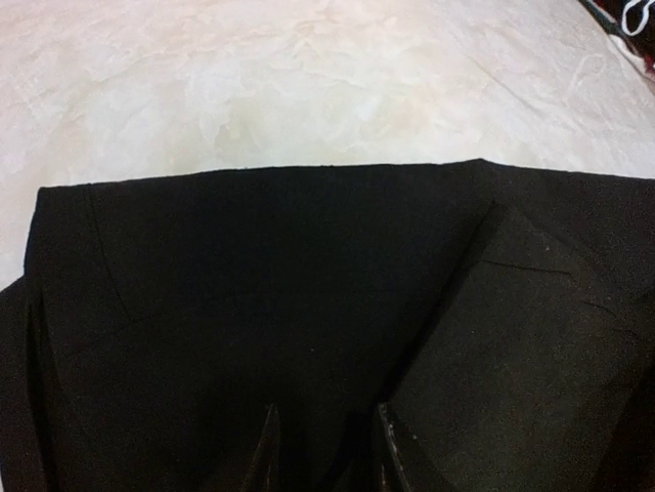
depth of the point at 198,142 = 0.16 m
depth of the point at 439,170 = 0.16 m
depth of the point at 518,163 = 0.18 m
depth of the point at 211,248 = 0.13 m
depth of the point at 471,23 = 0.24 m
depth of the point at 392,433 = 0.07 m
